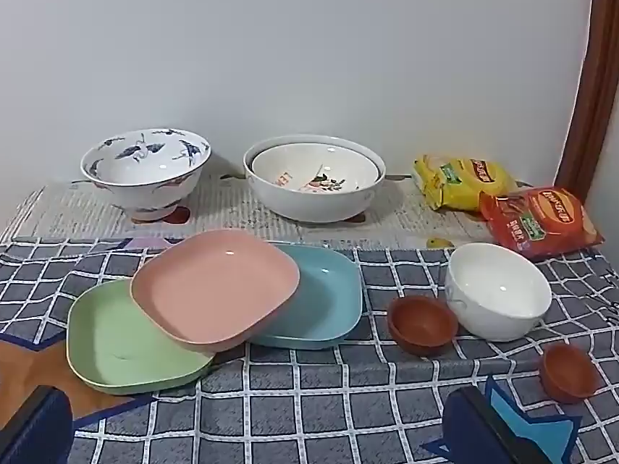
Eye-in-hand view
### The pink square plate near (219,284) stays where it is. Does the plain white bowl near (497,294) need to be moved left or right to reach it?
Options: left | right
left

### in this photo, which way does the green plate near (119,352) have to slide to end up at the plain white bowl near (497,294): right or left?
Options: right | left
right

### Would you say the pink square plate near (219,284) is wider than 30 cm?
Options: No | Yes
No

